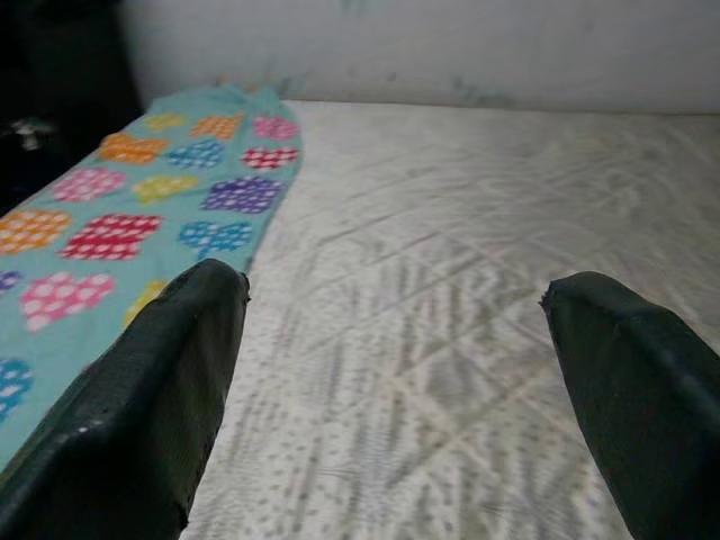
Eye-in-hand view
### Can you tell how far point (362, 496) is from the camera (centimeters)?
43.0 centimeters.

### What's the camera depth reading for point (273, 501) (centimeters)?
42.8 centimeters.

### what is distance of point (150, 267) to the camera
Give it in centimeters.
70.7 centimeters.

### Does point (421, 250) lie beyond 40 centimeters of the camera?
Yes.

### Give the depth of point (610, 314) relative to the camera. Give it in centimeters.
7.8 centimeters.

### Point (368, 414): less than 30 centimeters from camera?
No.

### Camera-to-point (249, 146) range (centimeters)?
105.0 centimeters.

